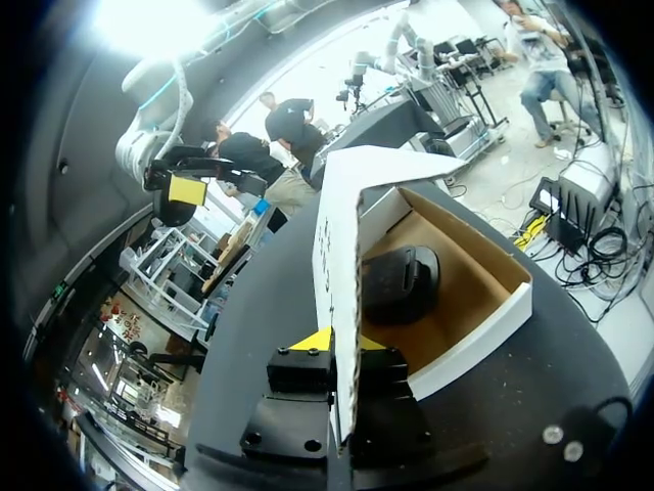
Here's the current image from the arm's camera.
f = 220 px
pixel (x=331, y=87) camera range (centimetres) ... 323.5
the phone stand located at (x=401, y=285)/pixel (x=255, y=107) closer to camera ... phone stand located at (x=401, y=285)
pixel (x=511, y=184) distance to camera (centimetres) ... 98.1
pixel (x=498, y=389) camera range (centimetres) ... 8.5
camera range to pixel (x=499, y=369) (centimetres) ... 9.3
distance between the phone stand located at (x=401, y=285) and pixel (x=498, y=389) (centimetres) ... 12.1
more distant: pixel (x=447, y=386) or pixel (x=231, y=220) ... pixel (x=231, y=220)
